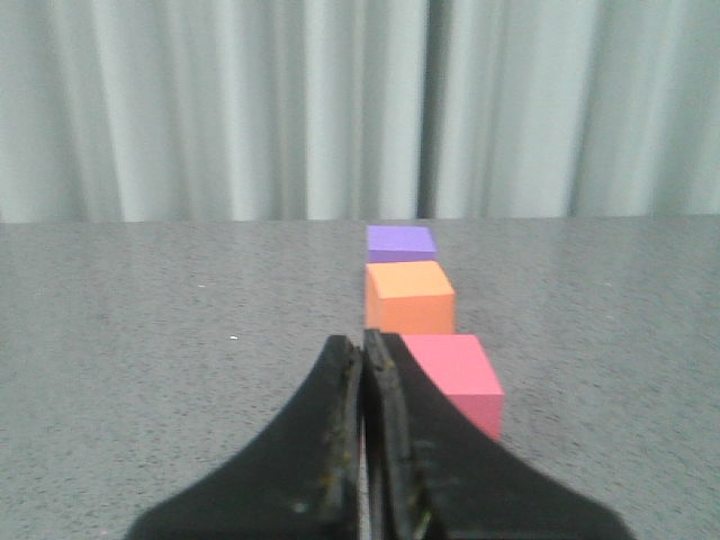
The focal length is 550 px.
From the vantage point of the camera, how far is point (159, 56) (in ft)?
2.151

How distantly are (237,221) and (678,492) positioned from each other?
1.789 ft

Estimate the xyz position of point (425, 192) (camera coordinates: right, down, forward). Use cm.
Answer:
(8.9, -7.2, 75.9)

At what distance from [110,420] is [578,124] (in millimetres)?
629

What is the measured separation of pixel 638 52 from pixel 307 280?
51.6cm

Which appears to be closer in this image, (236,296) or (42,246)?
(236,296)

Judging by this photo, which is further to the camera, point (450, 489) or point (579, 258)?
point (579, 258)

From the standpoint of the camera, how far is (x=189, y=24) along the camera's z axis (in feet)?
2.113

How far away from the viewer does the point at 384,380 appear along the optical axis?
0.096 m

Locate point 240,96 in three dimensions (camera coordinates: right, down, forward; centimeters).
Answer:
(-14.3, -17.6, 65.6)

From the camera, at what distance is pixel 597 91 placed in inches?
28.81

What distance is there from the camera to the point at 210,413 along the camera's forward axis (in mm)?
379

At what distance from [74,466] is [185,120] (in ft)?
1.514

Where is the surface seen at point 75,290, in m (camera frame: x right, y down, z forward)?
(-0.273, 0.044, 0.532)

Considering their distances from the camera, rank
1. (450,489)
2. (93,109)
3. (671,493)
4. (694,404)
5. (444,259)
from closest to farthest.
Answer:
(450,489) < (671,493) < (694,404) < (444,259) < (93,109)

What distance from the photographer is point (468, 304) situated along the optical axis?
52.7 centimetres

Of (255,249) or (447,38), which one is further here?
(447,38)

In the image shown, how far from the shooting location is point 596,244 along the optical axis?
671mm

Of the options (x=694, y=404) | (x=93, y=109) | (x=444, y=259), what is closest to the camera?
(x=694, y=404)

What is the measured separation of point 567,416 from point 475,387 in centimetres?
11.2

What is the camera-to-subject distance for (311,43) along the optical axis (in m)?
0.644

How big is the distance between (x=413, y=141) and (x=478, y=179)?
0.388 ft

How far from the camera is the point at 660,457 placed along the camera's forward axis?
1.162 ft
